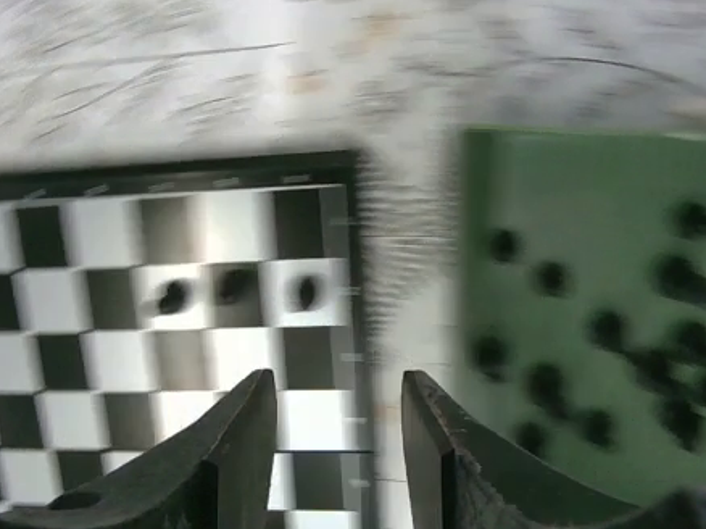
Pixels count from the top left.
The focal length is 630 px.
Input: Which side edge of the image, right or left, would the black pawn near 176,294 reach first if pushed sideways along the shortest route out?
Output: left
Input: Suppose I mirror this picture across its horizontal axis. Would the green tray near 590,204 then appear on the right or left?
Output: right
